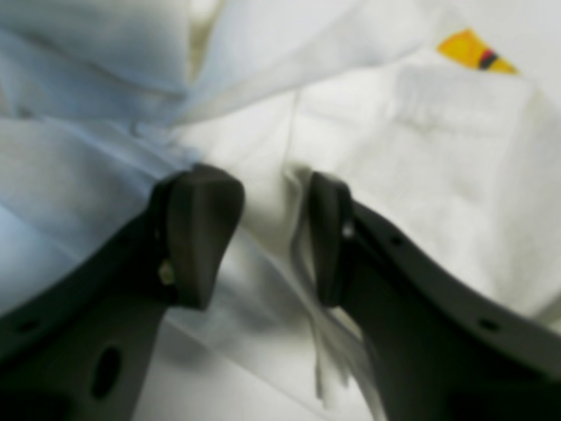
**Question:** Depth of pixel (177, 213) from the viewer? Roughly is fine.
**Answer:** Its depth is about 3 in.

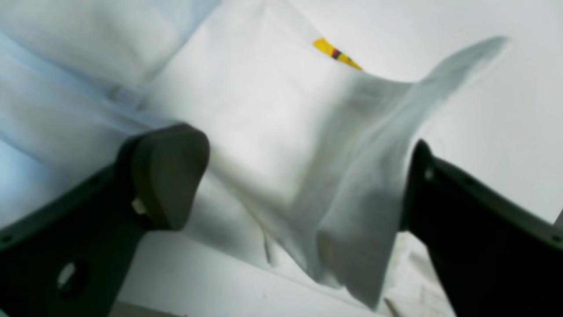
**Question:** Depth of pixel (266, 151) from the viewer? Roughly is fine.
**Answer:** Its depth is about 5 in.

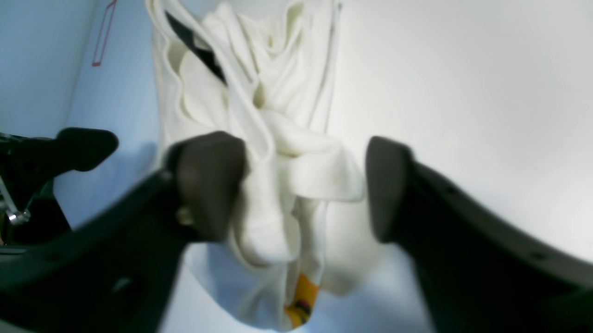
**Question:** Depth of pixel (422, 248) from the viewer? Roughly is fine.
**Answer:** Its depth is about 3 in.

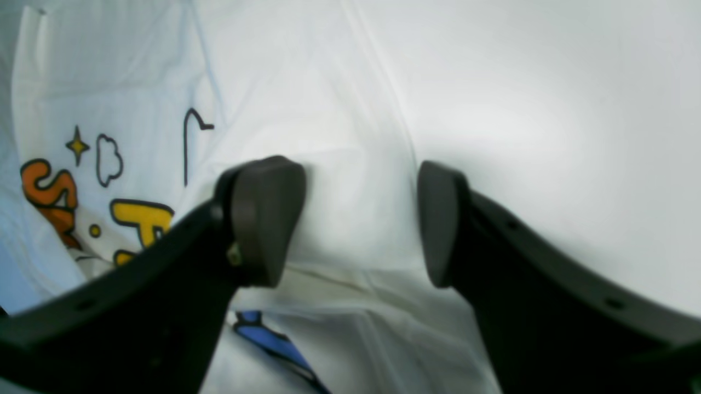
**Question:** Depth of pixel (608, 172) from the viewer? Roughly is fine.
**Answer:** Its depth is about 5 in.

